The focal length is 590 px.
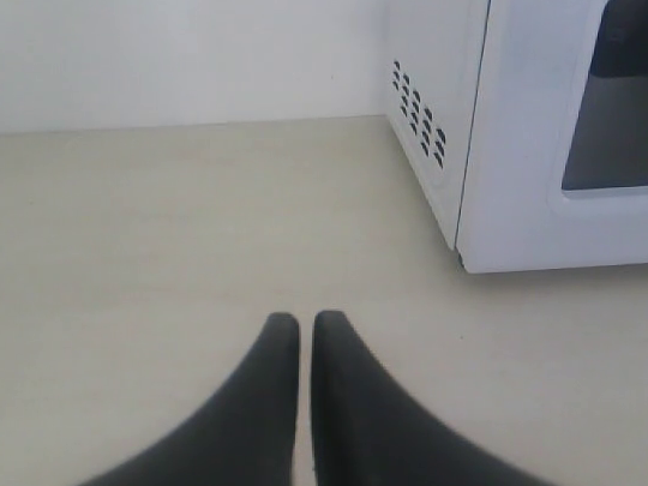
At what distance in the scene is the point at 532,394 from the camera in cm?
24.7

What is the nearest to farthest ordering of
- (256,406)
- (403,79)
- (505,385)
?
(256,406) < (505,385) < (403,79)

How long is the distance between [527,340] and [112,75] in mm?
354

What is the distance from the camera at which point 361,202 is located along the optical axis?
1.236 ft

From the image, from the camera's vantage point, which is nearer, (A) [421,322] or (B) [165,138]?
(A) [421,322]

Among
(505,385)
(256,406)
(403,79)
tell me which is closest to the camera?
(256,406)

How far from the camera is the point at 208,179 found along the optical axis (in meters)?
0.408

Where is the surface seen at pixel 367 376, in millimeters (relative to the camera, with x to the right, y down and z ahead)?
(7, 20, 90)

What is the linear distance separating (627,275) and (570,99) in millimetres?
115

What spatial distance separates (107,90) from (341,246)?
0.245 m

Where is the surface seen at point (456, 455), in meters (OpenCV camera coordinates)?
(0.015, 0.024, 0.068)

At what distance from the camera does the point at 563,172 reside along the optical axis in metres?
0.267

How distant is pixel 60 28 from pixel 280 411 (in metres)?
0.430

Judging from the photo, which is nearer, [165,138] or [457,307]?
[457,307]

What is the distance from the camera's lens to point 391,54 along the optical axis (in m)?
0.447

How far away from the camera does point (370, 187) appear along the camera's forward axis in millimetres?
392

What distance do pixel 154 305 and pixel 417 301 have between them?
0.436 feet

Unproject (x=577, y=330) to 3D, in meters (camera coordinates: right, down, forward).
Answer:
(0.117, 0.040, 0.279)

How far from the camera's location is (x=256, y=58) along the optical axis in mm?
450

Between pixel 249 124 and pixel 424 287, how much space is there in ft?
0.795

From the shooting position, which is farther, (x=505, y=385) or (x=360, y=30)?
(x=360, y=30)

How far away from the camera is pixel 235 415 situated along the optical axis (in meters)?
0.077

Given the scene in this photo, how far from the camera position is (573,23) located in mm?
227
